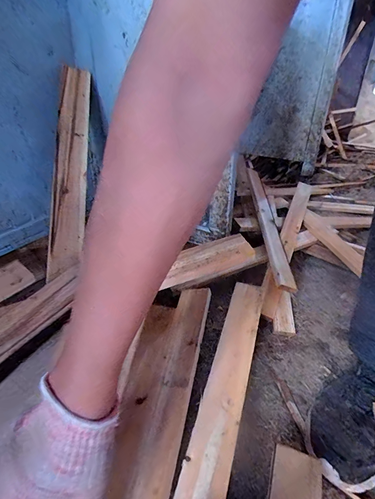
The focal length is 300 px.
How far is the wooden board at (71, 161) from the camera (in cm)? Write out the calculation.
Endpoints: (79, 69), (63, 272)
Real size: about 35.2 cm
Size in the image = sqrt((79 - 63)^2 + (272 - 69)^2) = 204 px
Depth = focal length * real size / size in the image = 300 * 35.2 / 204 = 51.8 cm
